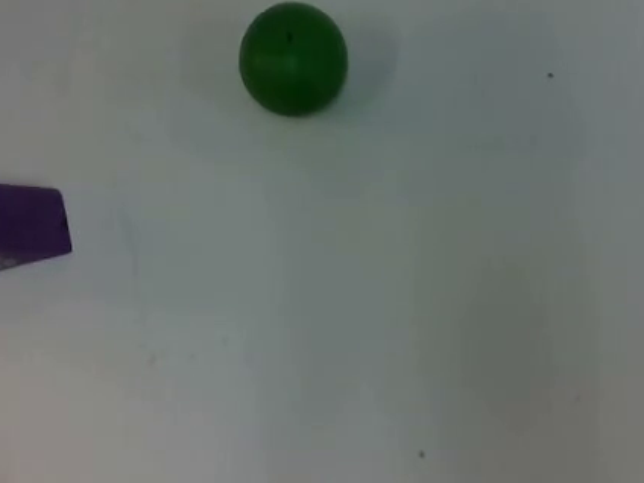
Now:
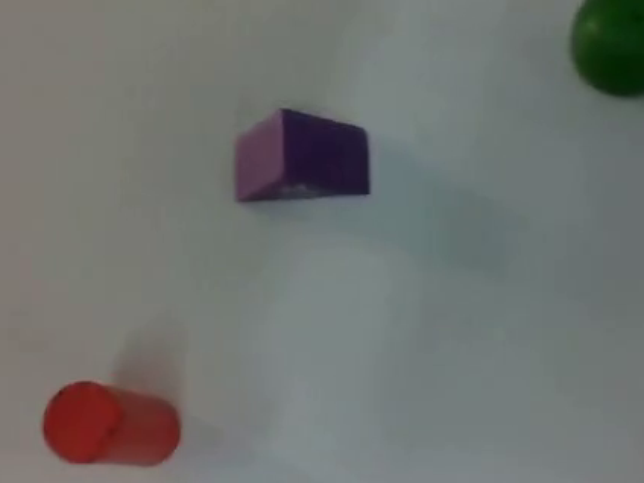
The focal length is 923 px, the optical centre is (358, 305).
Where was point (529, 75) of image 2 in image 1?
[212, 111]
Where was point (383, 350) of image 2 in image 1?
[114, 407]
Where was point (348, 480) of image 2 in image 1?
out of view
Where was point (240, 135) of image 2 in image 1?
out of view
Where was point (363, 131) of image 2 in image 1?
[55, 191]
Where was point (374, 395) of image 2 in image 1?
[113, 456]
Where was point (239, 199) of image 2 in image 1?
out of view
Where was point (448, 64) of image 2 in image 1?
[131, 113]
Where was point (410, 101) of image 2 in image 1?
[99, 154]
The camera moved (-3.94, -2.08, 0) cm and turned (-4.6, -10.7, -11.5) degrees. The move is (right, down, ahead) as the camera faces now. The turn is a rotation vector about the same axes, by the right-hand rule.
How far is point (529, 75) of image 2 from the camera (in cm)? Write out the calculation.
Same point in image 1: (212, 111)
Lens distortion: small
With the camera's turn undone = (212, 111) rotated by (4.6, 10.7, 11.5) degrees = (433, 26)
Parallax in x = 433 - 529 = -96 px
Pixels from centre = 433 - 358 = 75 px
Depth = (focal length * move right - pixels from centre * move ahead) / parallax = (923 * (-3.94) - 75 * 0) / (-96) = (-3636.62 - 0) / (-96) = -3636.62 / (-96) = 37.9 cm
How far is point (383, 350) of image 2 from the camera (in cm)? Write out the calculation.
Same point in image 1: (114, 407)
Lens distortion: small
With the camera's turn undone = (114, 407) rotated by (4.6, 10.7, 11.5) degrees = (284, 299)
Parallax in x = 284 - 383 = -99 px
Pixels from centre = 284 - 358 = -74 px
Depth = (focal length * move right - pixels from centre * move ahead) / parallax = (923 * (-3.94) - (-74) * 0) / (-99) = (-3636.62 - 0) / (-99) = -3636.62 / (-99) = 36.7 cm
